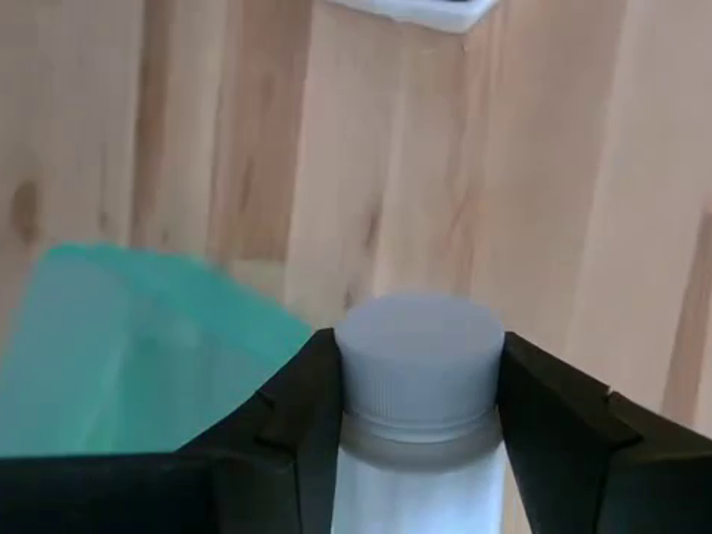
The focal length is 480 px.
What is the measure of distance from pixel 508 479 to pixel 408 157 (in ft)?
0.49

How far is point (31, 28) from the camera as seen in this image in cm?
24.5

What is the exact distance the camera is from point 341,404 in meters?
0.09

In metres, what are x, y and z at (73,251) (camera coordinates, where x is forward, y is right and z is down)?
(0.250, -0.144, -0.008)

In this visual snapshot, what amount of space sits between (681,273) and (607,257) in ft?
0.10

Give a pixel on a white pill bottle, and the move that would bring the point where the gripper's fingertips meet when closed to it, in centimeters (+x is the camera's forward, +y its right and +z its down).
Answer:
(419, 444), offset (-1.9, -0.4, 1.5)

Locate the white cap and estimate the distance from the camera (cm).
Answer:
[419, 349], 8.9 cm

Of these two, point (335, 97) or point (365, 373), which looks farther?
point (335, 97)

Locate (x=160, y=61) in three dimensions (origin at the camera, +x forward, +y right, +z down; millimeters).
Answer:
(231, -92, -97)

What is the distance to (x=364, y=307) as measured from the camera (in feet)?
0.34

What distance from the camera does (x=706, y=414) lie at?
7.60 inches

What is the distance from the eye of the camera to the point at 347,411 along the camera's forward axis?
95mm

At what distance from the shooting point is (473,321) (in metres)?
0.10

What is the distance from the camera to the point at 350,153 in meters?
0.22

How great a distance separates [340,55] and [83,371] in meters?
0.20

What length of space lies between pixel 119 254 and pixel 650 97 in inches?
9.93

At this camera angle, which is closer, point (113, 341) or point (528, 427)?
point (528, 427)

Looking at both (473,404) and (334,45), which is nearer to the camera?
(473,404)

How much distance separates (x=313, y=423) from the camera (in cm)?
7.0
